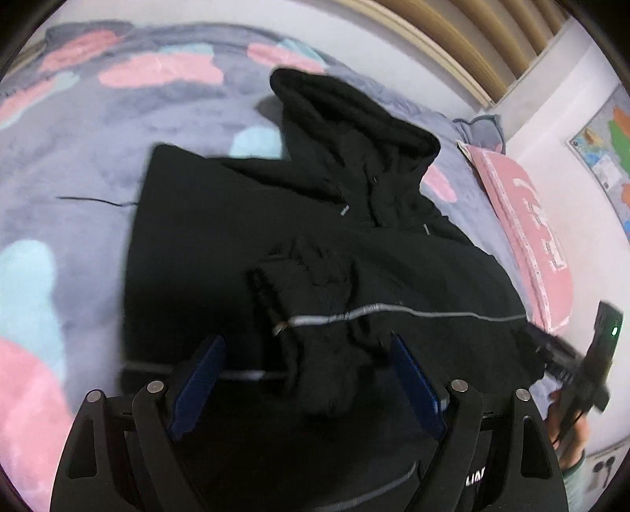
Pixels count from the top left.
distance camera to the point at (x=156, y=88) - 21.8 centimetres.
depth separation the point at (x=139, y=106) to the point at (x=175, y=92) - 3.6 centimetres.
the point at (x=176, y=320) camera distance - 11.1 centimetres.
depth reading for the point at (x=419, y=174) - 31.3 centimetres.
